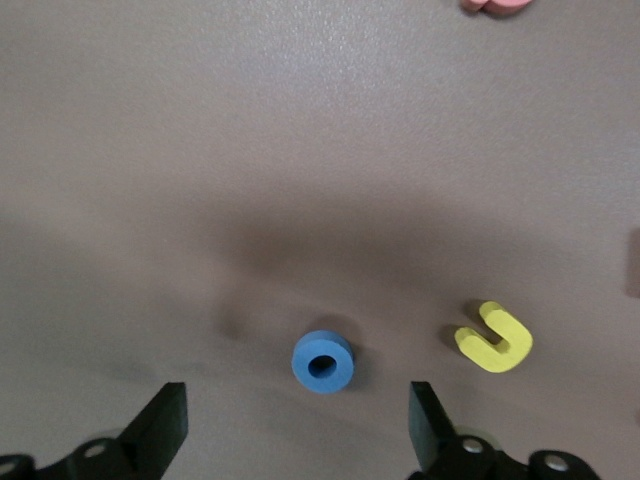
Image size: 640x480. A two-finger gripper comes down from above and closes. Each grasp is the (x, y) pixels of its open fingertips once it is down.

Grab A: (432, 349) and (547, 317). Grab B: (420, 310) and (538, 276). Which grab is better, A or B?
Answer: A

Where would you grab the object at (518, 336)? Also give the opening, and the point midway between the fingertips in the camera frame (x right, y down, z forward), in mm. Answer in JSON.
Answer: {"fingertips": [[451, 304], [534, 370]], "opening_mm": 46, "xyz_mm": [68, 37, 154]}

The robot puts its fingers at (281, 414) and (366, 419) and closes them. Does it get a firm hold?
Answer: No

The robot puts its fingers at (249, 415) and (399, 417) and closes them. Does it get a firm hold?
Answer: No

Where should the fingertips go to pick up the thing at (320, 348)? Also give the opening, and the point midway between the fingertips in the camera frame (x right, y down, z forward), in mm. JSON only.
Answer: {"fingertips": [[269, 356], [380, 365]], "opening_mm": 46, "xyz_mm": [0, 48, 160]}

